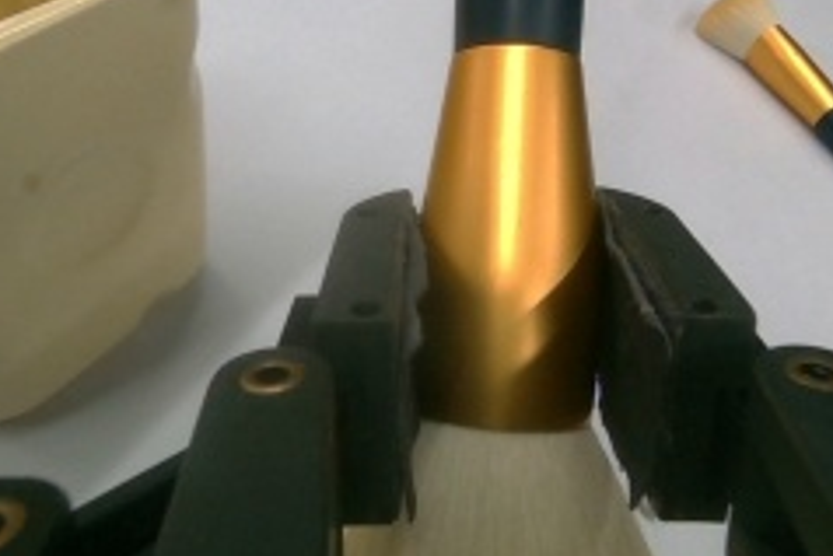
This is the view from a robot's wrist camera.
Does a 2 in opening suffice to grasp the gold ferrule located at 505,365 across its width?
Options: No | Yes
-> Yes
